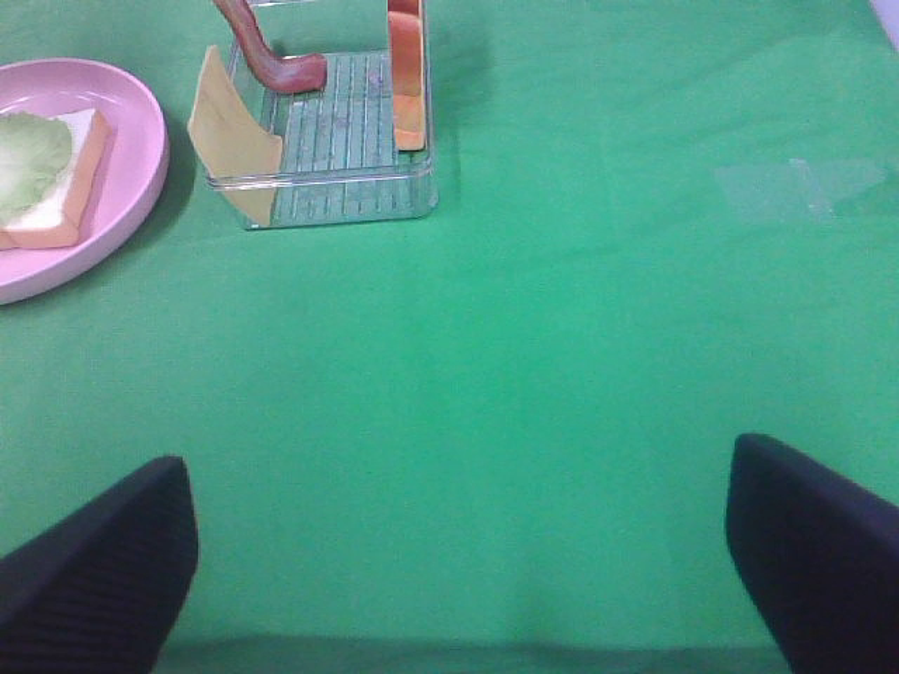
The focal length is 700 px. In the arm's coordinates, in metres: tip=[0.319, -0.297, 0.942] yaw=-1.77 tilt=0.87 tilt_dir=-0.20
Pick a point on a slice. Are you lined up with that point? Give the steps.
Slice: at (51, 223)
Where the gripper would land if it went straight down: (439, 619)
Offset right in the image ~ -0.230 m
Offset up in the image ~ 0.219 m
Image right, in the arm's axes = (cos(yaw), sin(yaw)) = (cos(-1.77), sin(-1.77)) = (-0.198, -0.980)
Image up, in the arm's axes = (-sin(yaw), cos(yaw)) = (0.980, -0.198)
Move = offset right * image right + offset up * image up = -0.230 * (-0.198, -0.980) + 0.219 * (0.980, -0.198) = (0.260, 0.182) m
New position = tip + move = (0.319, -0.297) + (0.260, 0.182) = (0.579, -0.115) m
Distance to move = sqrt(0.260**2 + 0.182**2) = 0.317 m
Lined up (within 0.02 m)? 0.317 >= 0.02, so no
